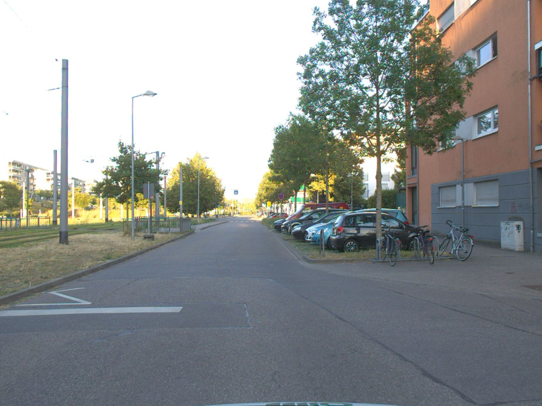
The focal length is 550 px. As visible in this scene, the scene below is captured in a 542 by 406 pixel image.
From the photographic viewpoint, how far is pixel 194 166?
77.2 metres

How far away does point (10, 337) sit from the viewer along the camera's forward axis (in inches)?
273

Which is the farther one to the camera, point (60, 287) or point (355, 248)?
point (355, 248)

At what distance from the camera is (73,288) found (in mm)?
11691

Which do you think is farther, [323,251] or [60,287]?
[323,251]

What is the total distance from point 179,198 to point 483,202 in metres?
57.3

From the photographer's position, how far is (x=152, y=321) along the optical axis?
25.8 feet

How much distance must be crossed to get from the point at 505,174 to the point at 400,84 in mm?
6791

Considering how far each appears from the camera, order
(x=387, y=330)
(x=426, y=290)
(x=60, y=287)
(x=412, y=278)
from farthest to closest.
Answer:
(x=412, y=278) > (x=60, y=287) > (x=426, y=290) > (x=387, y=330)

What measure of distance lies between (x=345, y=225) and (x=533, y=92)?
25.9 ft

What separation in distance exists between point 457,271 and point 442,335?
7724 mm

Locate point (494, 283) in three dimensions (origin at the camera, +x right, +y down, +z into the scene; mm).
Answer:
(5035, 1724, 12275)

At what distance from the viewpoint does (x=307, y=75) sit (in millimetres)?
18193

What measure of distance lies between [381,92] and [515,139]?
17.7 feet

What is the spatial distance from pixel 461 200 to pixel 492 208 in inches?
131

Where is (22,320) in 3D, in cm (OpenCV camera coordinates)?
(-365, 165, 811)

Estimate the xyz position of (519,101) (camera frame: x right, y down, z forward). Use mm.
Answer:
(9051, -3524, 19754)

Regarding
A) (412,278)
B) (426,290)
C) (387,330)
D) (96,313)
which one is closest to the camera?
(387,330)

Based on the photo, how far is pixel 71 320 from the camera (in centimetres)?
801

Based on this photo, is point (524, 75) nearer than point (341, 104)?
No

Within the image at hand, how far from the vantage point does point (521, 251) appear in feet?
61.7

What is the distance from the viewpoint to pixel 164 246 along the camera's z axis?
86.6 ft

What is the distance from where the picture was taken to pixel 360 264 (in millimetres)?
16458
